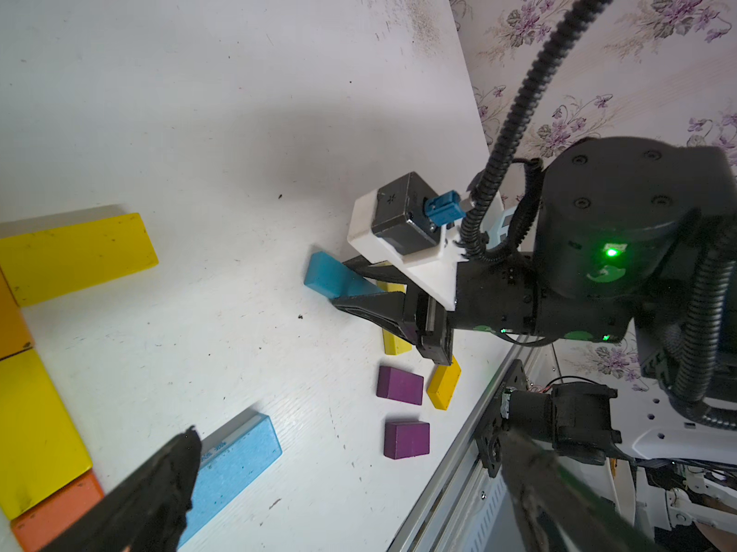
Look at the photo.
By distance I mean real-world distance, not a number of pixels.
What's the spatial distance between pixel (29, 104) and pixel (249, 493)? That's roughly 0.251 m.
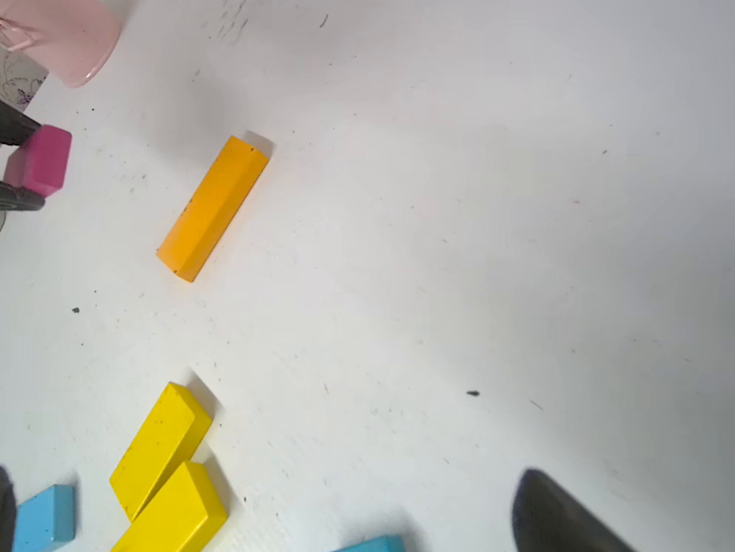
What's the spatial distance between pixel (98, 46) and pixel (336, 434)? That's roughly 0.430 m.
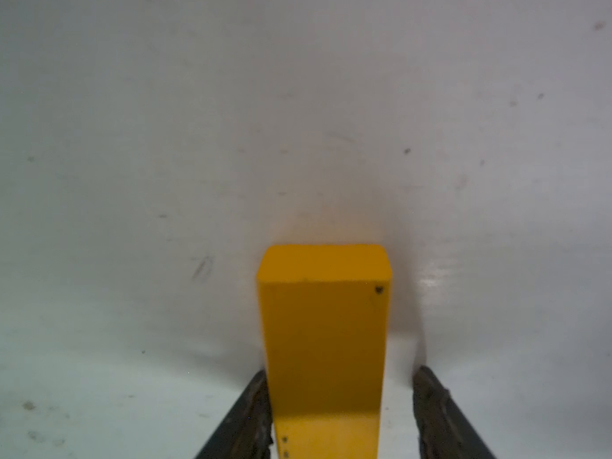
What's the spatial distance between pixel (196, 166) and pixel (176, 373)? That's roughly 0.066 m.
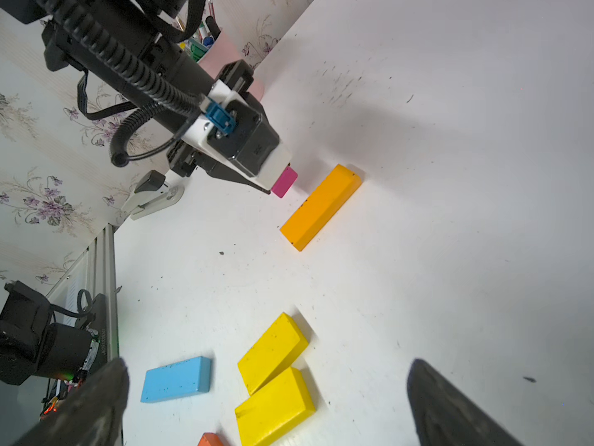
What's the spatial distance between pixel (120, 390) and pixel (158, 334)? That's roughly 0.285 m.
